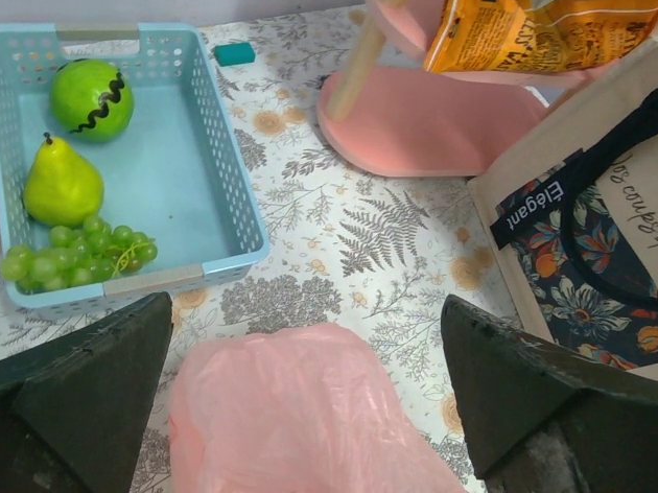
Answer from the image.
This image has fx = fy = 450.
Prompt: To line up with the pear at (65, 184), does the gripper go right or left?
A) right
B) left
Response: B

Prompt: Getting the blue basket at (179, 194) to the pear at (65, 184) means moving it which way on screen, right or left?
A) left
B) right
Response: A

